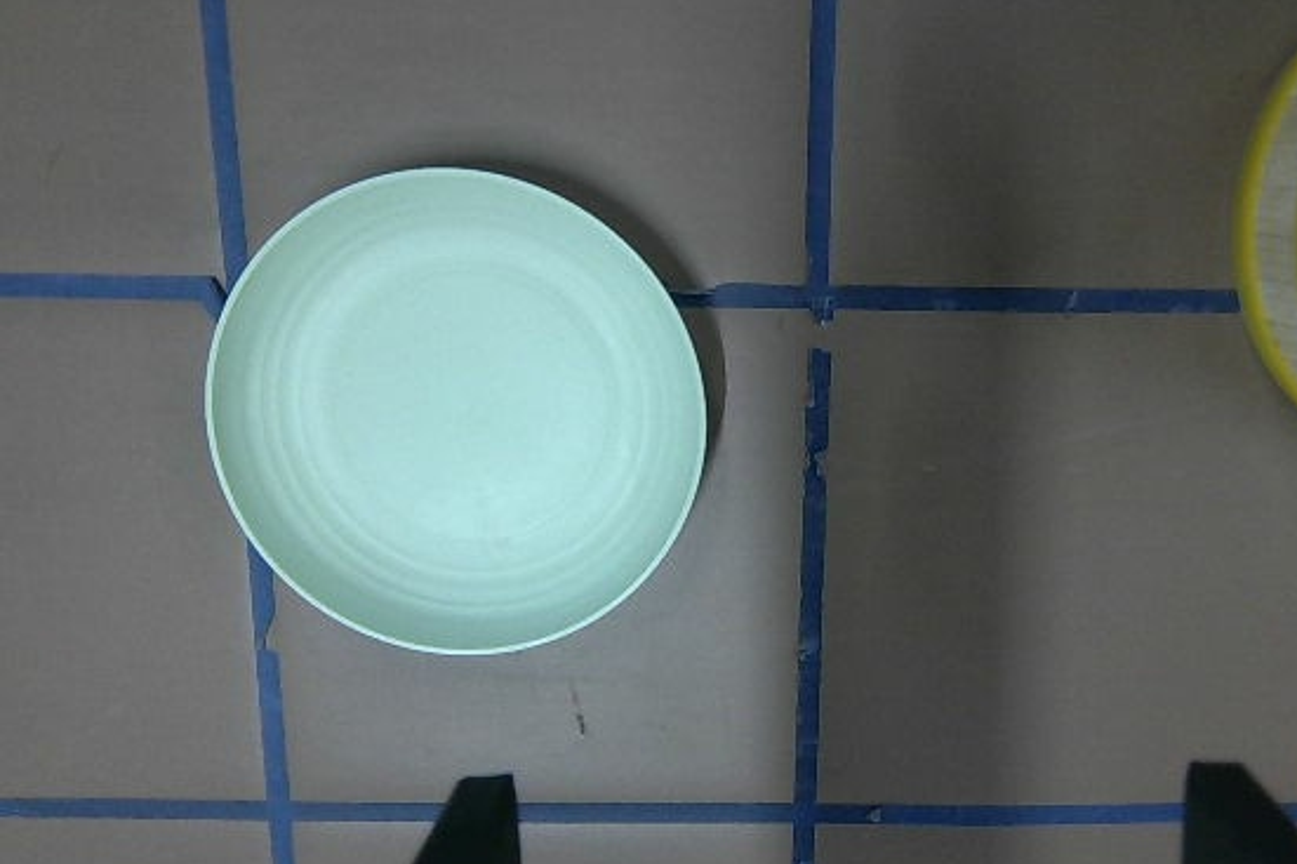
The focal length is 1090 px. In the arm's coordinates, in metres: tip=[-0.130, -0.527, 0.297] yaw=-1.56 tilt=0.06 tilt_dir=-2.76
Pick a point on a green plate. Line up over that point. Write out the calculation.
Green plate: pixel (457, 403)
Spot straight below the gripper: (778, 421)
Gap right in the picture ≈ -0.136 m
Gap up in the picture ≈ 0.012 m
Picture right, in the arm's axes = (cos(yaw), sin(yaw)) = (cos(-1.56), sin(-1.56)) = (0.011, -1.000)
Picture up, in the arm's axes = (-sin(yaw), cos(yaw)) = (1.000, 0.011)
Move = gap right * picture right + gap up * picture up = -0.136 * (0.011, -1.000) + 0.012 * (1.000, 0.011) = (0.011, 0.136) m
Target = tip + move = (-0.130, -0.527) + (0.011, 0.136) = (-0.119, -0.391) m
Length of the move = sqrt(0.011^2 + 0.136^2) = 0.136 m
Lined up to begin with (within 0.02 m)? 0.136 >= 0.02, so no
